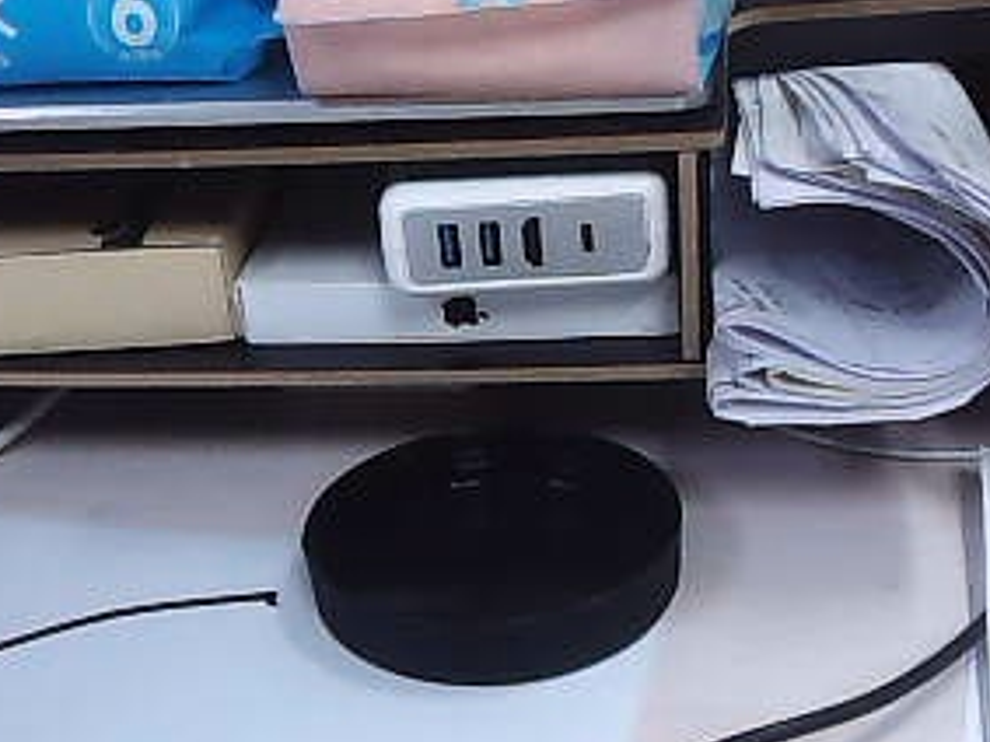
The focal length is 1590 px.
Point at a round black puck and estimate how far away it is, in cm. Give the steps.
Position in the image: (477, 558)
Edges: (306, 560), (676, 560)
Span in the image = 676 - 306 = 370 px
Real span ≈ 9.6 cm
Depth = focal length * real span / span in the image = 1590 * 9.6 / 370 = 41.3 cm
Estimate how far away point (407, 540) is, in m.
0.423
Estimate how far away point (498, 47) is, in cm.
40.1
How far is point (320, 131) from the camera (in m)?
0.427
